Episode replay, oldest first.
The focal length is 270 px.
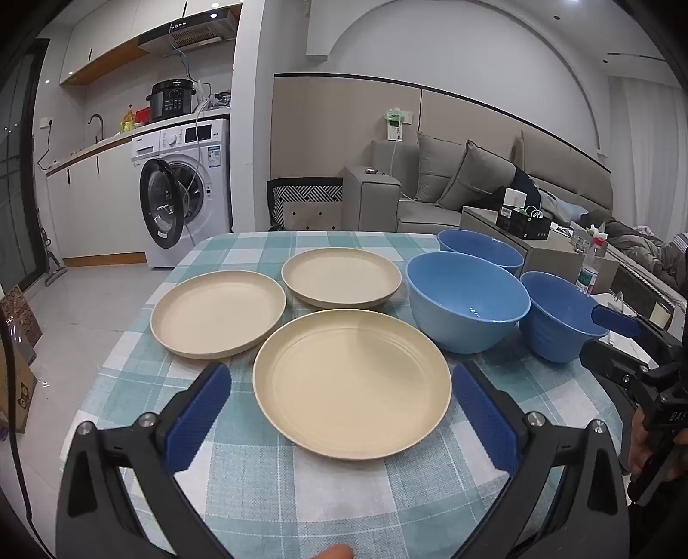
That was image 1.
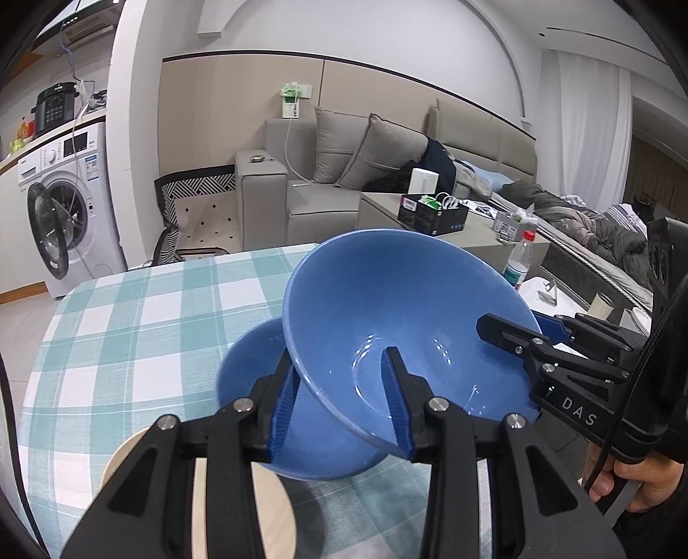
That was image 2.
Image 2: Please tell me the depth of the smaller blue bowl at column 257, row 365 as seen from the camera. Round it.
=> Approximately 24 cm.
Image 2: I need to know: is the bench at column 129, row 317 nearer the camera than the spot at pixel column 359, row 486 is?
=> No.
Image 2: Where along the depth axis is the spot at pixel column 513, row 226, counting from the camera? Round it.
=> The camera is 71 cm from the spot at pixel column 513, row 226.
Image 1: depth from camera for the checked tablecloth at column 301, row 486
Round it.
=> I'd say 17 cm.
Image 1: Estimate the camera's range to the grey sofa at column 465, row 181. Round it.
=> I'd say 131 cm.
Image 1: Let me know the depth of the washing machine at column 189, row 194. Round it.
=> The depth is 119 cm.
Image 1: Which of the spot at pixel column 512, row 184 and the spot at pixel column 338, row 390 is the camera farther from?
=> The spot at pixel column 512, row 184 is further away.
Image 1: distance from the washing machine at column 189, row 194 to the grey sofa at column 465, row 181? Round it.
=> About 153 cm.
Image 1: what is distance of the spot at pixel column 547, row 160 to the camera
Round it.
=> That's 160 cm.
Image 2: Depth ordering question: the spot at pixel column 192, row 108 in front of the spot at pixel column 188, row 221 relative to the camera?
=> Yes.
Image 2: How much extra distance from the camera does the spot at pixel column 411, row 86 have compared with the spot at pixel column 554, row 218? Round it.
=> Something like 28 cm.
